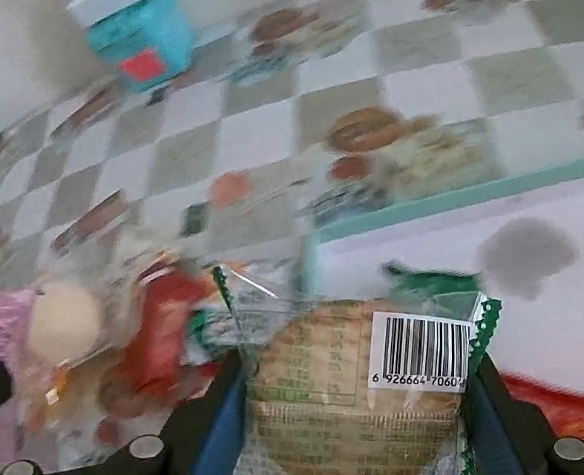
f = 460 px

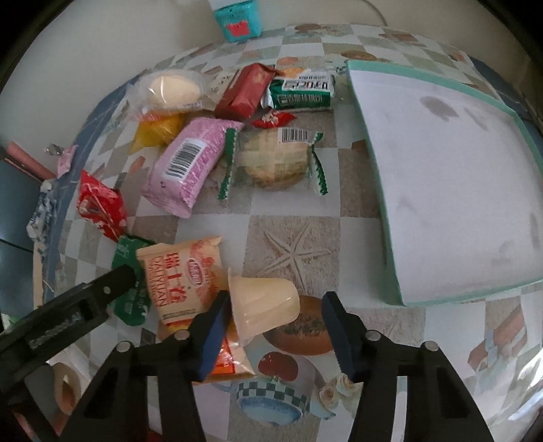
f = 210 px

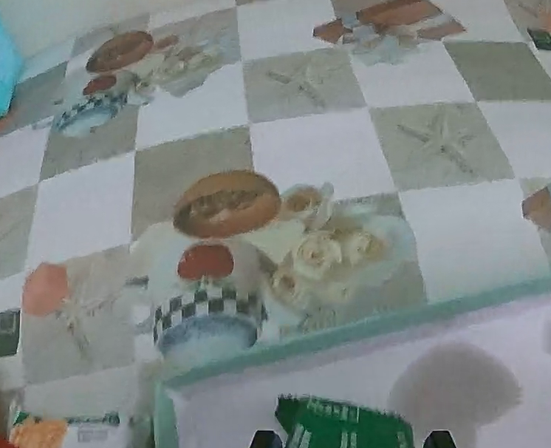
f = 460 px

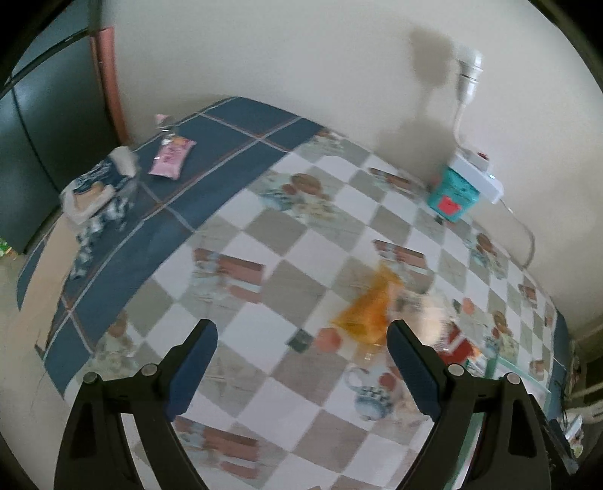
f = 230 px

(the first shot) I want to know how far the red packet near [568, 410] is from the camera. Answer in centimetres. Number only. 14.9
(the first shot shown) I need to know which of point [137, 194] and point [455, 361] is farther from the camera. point [137, 194]
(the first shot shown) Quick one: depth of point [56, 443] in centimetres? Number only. 28.3
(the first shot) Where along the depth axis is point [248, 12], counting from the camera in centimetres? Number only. 42.5
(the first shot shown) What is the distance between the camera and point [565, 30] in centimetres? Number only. 27.5
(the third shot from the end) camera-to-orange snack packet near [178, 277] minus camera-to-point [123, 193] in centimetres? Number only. -8.1
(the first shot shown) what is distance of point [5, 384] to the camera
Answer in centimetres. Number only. 13.8
